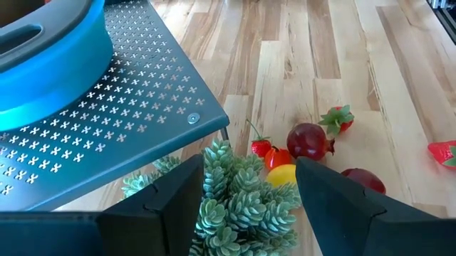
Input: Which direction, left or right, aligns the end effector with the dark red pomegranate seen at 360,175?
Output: right
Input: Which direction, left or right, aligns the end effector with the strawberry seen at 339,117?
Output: right
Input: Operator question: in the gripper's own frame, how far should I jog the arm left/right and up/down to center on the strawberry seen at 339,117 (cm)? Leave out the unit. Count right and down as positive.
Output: (13.3, 3.1)
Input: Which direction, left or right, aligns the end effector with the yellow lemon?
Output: right
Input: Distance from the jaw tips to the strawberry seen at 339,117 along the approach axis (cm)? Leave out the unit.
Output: 19.2
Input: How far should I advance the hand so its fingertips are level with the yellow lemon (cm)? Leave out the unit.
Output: 12.6
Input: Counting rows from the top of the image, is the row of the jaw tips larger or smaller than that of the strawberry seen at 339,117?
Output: larger
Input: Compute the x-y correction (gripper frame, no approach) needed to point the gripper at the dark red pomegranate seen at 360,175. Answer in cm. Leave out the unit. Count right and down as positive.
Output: (12.6, 7.0)
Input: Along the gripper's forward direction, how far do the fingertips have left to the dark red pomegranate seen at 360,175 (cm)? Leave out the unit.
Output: 11.3
